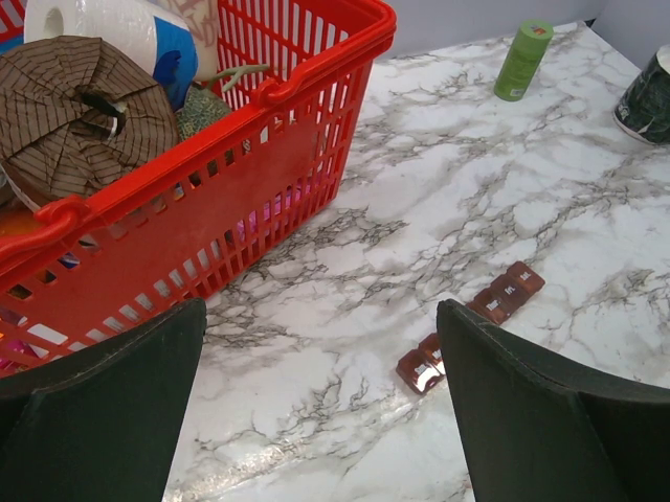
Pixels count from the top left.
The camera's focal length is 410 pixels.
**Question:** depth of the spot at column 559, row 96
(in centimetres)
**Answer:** The spot at column 559, row 96 sits 67.8 centimetres from the camera.

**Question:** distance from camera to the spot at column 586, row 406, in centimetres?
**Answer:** The spot at column 586, row 406 sits 6.1 centimetres from the camera.

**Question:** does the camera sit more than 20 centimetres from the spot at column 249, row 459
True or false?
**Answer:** true

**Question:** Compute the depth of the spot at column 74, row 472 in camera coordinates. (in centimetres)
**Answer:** Looking through the camera, the spot at column 74, row 472 is about 7.5 centimetres away.

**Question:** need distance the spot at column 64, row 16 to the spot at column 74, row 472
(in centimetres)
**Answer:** Taking depth into account, the spot at column 64, row 16 and the spot at column 74, row 472 are 38.0 centimetres apart.

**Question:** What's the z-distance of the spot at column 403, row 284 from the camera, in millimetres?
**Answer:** The range from the camera to the spot at column 403, row 284 is 480 millimetres.

